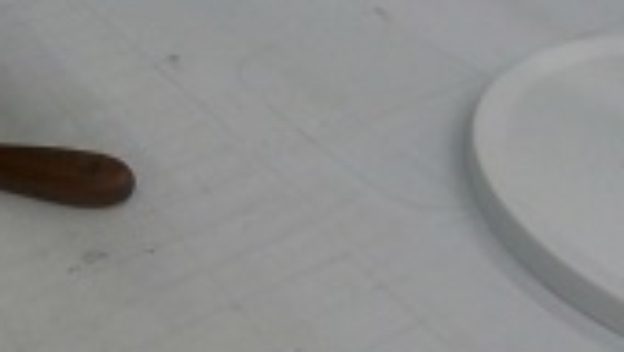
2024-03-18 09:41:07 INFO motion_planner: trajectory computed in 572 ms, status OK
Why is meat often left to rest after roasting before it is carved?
Resting helps the meat hold on to more of its juices when it is cut.
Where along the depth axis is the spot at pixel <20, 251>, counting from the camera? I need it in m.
0.28
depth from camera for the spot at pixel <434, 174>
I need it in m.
0.33
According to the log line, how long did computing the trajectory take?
572 ms
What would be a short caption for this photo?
Brown handle and white disc on a pale surface
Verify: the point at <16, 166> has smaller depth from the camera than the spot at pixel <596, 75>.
Yes.
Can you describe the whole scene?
A pale, scuffed surface with faint lines and a few dark marks fills most of the view. The rounded end of a dark brown object, which looks like a wooden handle, comes in from the left. Part of a round white object with a raised rim is on the right.
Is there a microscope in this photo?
No, there is no microscope in view.
